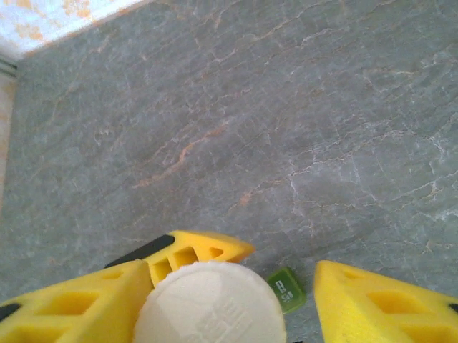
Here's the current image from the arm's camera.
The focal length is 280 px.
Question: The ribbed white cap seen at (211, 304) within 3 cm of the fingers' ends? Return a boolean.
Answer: true

